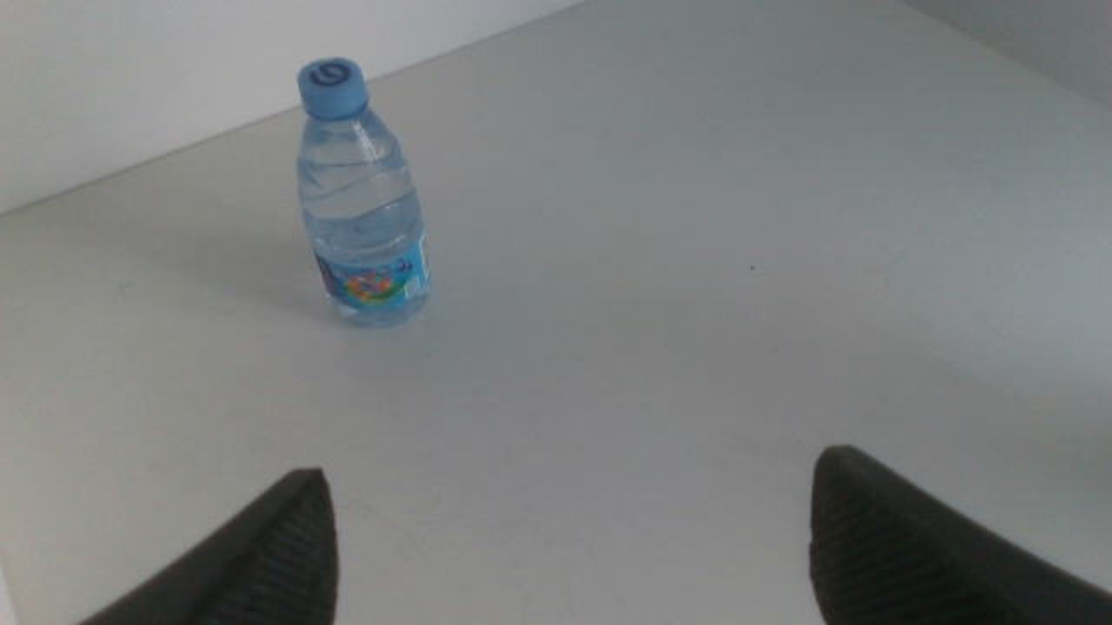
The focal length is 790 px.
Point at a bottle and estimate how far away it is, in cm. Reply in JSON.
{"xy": [360, 207], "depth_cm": 41.0}
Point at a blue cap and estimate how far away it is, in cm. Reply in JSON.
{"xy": [330, 78], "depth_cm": 38.2}
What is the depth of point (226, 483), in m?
0.42
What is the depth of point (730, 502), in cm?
40.9
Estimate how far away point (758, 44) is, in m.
0.73
